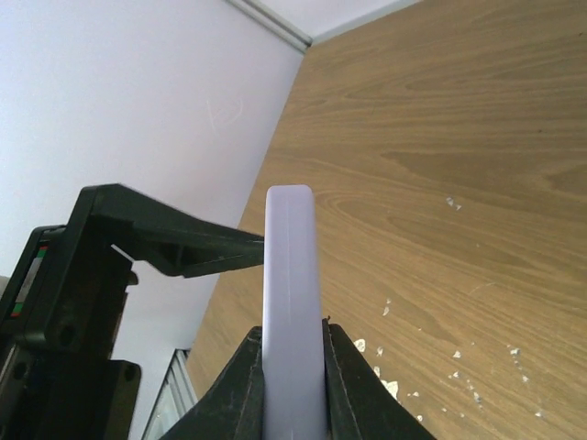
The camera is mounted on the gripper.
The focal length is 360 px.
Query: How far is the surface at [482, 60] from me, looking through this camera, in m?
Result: 0.358 m
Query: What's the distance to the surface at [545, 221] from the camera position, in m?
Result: 0.266 m
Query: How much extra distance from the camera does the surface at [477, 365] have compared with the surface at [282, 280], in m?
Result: 0.198 m
